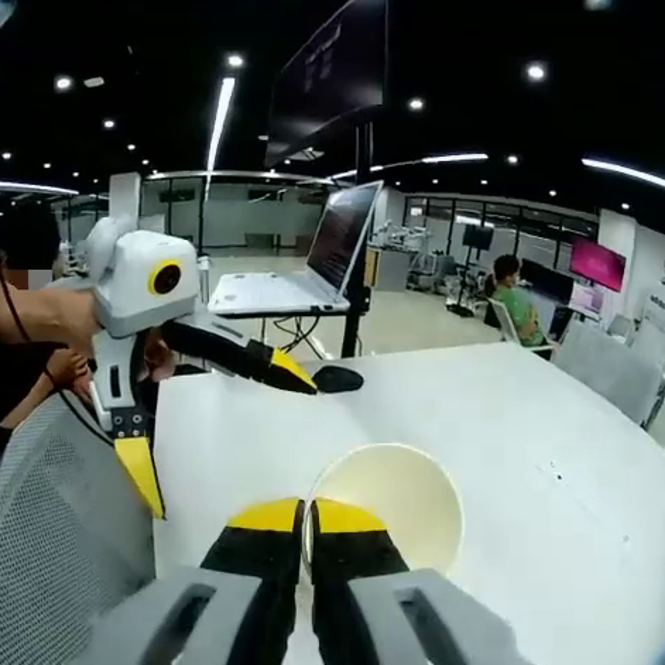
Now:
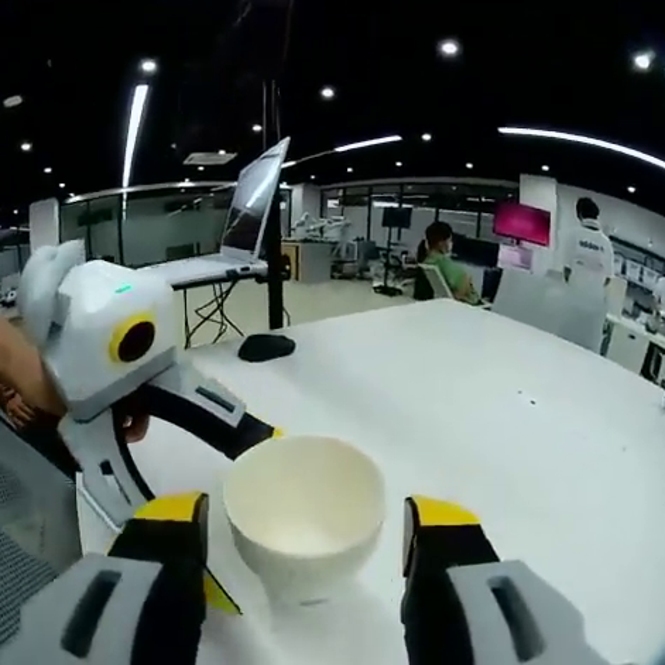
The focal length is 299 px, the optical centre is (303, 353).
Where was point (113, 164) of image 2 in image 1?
[198, 148]
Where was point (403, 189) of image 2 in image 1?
[485, 208]
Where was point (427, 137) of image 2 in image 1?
[513, 159]
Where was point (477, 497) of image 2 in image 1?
[478, 556]
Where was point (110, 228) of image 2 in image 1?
[192, 207]
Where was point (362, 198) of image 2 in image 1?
[445, 210]
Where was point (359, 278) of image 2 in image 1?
[433, 292]
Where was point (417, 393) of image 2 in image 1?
[459, 449]
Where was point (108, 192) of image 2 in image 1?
[191, 173]
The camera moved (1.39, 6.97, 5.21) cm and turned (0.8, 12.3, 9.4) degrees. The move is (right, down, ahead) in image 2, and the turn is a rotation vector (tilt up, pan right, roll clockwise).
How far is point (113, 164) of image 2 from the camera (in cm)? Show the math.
Same point in image 1: (198, 148)
Lens distortion: too large to triangulate
Estimated depth ≈ 355.7 cm
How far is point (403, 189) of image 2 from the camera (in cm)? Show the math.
Same point in image 1: (485, 208)
Lens distortion: too large to triangulate
Estimated depth ≈ 455.8 cm
